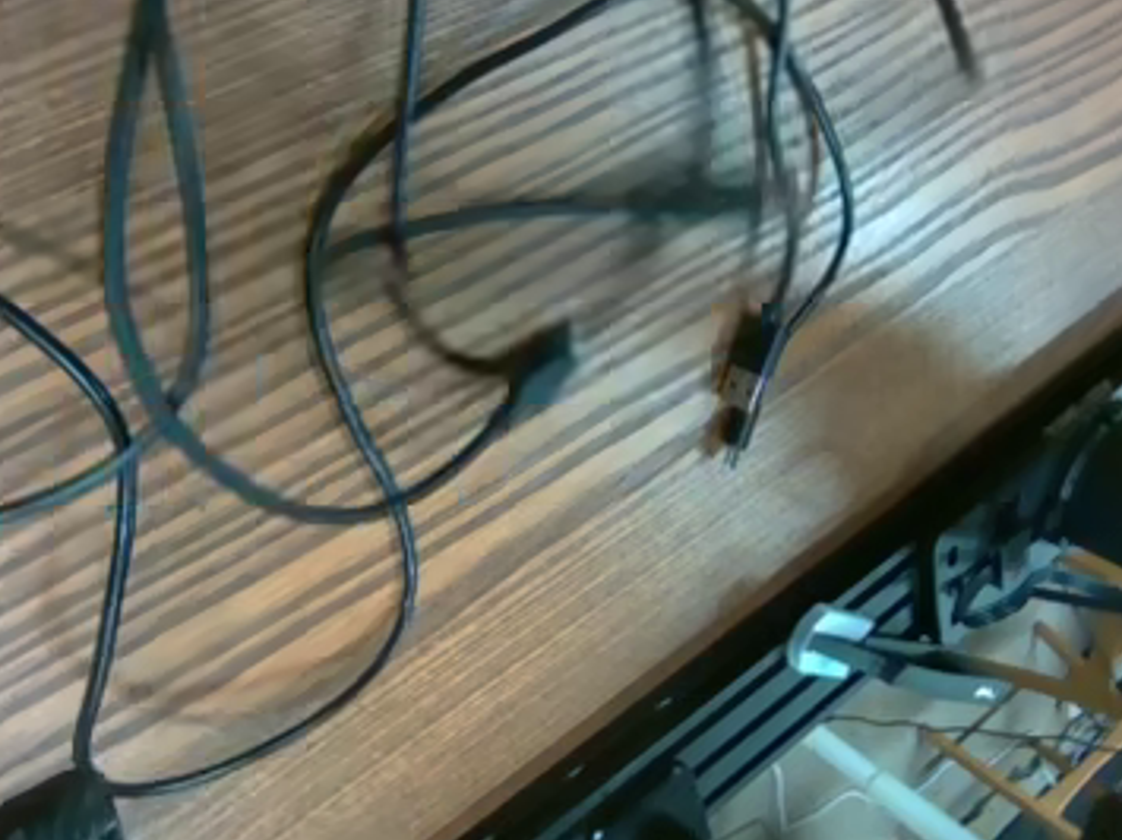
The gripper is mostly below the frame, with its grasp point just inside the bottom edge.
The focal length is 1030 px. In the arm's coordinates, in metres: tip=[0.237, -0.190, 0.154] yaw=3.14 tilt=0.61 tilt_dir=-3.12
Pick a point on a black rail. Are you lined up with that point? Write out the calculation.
Black rail: pixel (851, 614)
Where the gripper would land if lowered straight down: (160, 340)
Gap right in the picture ~ 0.223 m
Gap up in the picture ~ -0.146 m
Picture right, in the arm's axes = (cos(yaw), sin(yaw)) = (cos(3.14), sin(3.14)) = (-1.000, 0.002)
Picture up, in the arm's axes = (-sin(yaw), cos(yaw)) = (-0.002, -1.000)
Move = gap right * picture right + gap up * picture up = 0.223 * (-1.000, 0.002) + (-0.146) * (-0.002, -1.000) = (-0.223, 0.146) m
Goal = tip + move = (0.237, -0.190) + (-0.223, 0.146) = (0.014, -0.044) m
Distance to move = sqrt((-0.223)**2 + 0.146**2) = 0.267 m
Lined up (within 0.02 m)? 0.267 >= 0.02, so no
